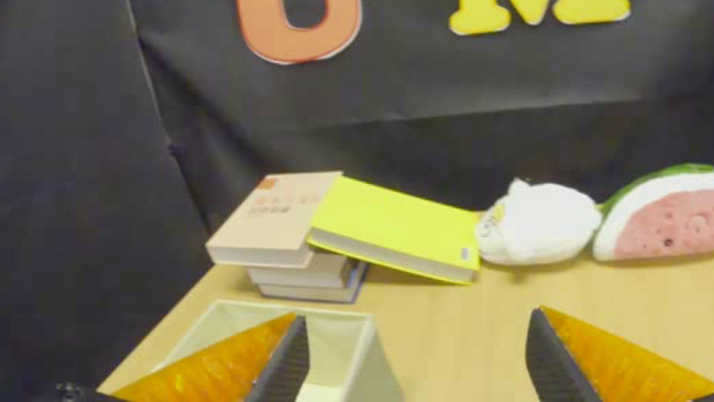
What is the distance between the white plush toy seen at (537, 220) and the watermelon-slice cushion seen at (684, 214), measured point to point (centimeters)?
roughly 21.6 centimeters
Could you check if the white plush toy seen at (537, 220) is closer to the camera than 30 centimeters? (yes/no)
no
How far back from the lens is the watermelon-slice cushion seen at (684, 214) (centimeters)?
roughly 48.8 centimeters
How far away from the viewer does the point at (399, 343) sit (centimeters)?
roughly 54.0 centimeters
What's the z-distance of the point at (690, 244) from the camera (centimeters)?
roughly 50.1 centimeters
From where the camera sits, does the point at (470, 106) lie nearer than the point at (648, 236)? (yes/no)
no
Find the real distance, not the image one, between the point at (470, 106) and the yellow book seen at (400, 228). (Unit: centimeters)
roughly 32.5 centimeters
